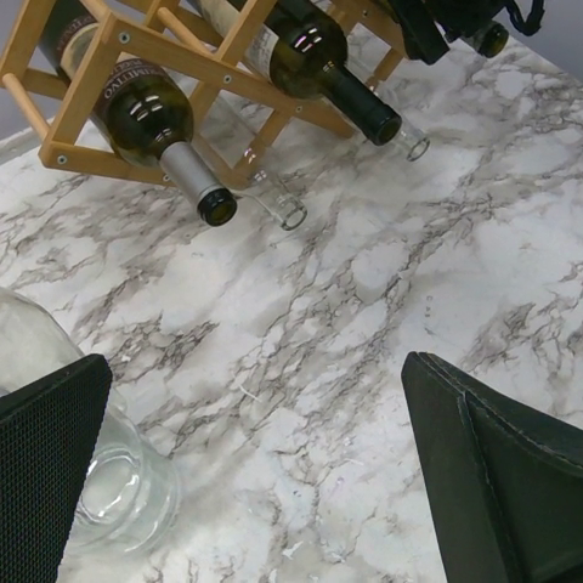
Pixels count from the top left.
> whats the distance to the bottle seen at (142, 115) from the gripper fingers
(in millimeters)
313
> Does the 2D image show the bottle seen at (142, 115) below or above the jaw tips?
above
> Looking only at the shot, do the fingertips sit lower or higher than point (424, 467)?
higher
